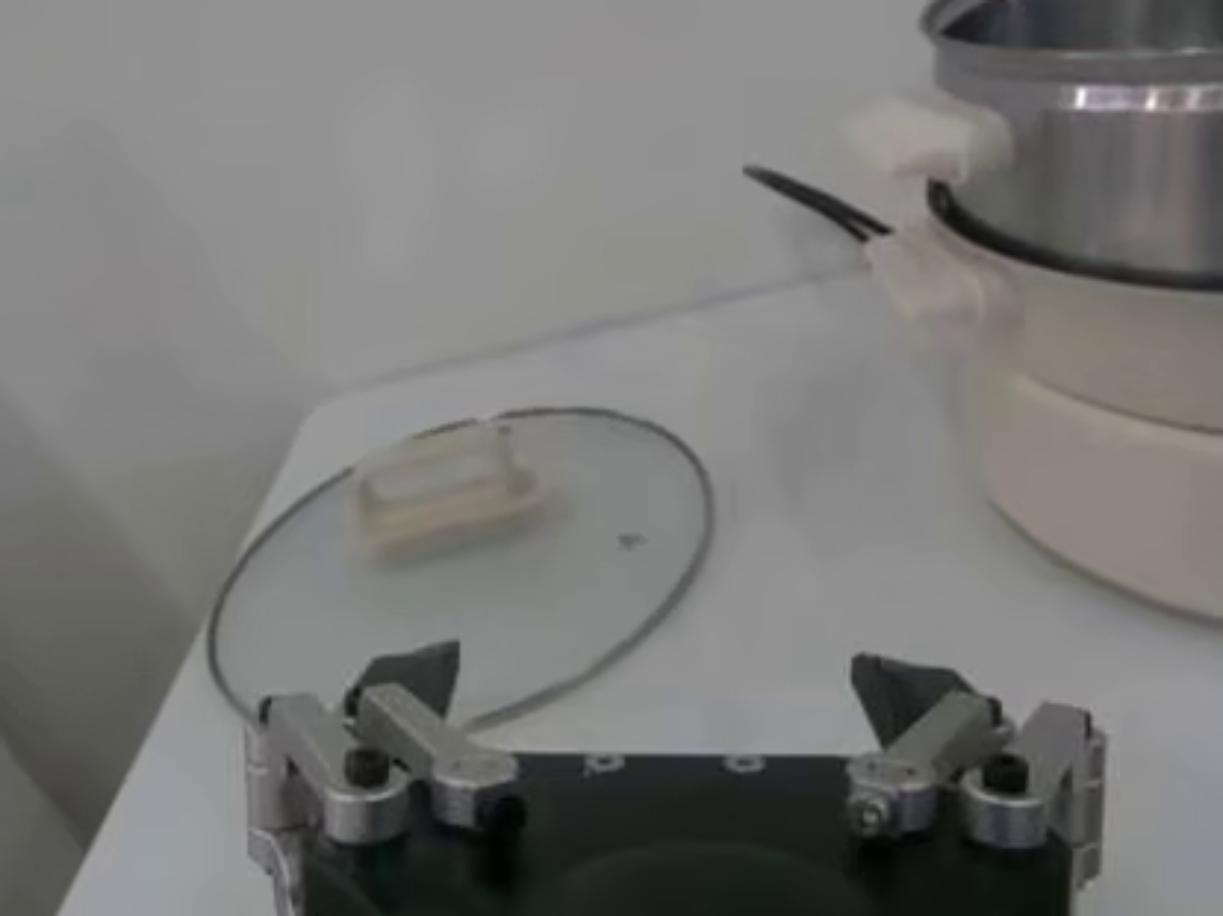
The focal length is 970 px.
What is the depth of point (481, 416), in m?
0.666
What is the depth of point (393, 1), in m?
0.621
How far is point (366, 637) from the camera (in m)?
0.477
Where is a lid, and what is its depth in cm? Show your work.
Position in the image: (514, 537)
Edges: (223, 682), (704, 472)
Size in the image = sqrt((704 - 223)^2 + (682 - 472)^2) = 525 px
True size: about 26.9 cm
Depth = focal length * true size / size in the image = 970 * 26.9 / 525 = 49.7 cm
